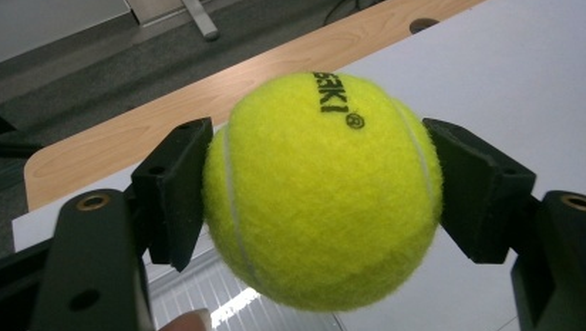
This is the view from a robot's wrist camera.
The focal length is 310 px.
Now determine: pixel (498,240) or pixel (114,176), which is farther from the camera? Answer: pixel (114,176)
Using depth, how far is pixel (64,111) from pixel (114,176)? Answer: about 1250 millimeters
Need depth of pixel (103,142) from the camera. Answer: about 381 millimeters
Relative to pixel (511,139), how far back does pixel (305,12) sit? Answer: about 1233 millimeters
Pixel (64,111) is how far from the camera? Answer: about 1288 millimeters
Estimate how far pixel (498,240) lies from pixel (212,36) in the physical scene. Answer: about 1563 millimeters
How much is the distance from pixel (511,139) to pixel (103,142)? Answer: about 466 millimeters
